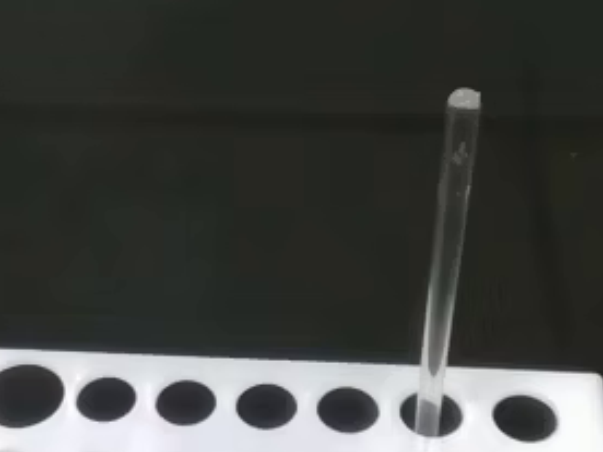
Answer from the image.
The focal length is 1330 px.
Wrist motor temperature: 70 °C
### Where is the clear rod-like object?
In a hole of the white rack

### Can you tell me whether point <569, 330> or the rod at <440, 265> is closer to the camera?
The rod at <440, 265>.

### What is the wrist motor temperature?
70 °C

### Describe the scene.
A white rack with a row of round holes runs along the bottom of the photo. A clear, thin rod or tube stands in one of the holes toward the right, leaning slightly. The background is very dark and mostly plain.

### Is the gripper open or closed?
The gripper isn't visible in the photo, so I can't tell.

